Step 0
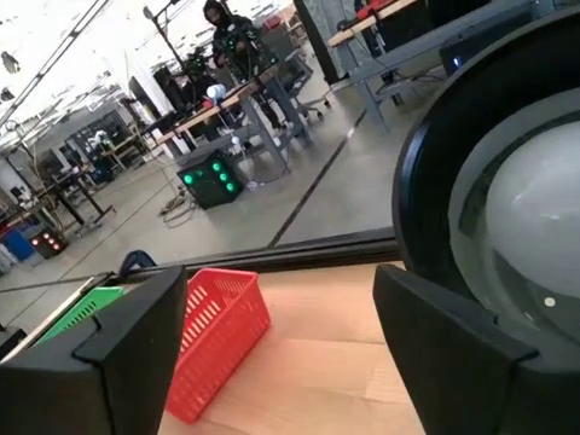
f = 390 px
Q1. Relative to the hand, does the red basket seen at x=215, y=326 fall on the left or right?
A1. left

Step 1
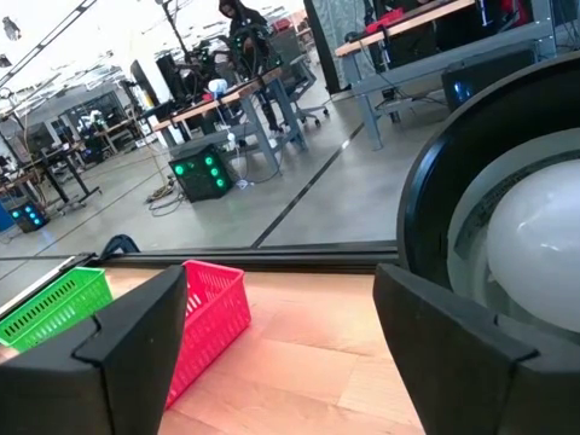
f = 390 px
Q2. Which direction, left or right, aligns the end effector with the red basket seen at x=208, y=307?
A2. left

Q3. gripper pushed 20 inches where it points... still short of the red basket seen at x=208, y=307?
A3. no

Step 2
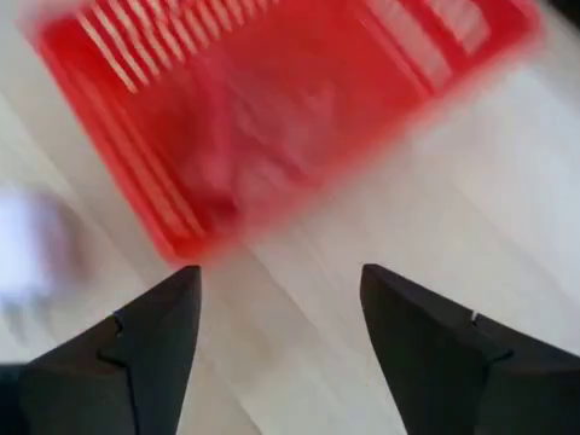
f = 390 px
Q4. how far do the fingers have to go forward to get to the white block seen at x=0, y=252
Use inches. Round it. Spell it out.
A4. two inches

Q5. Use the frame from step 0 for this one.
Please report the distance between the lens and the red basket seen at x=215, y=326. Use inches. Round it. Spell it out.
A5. fourteen inches

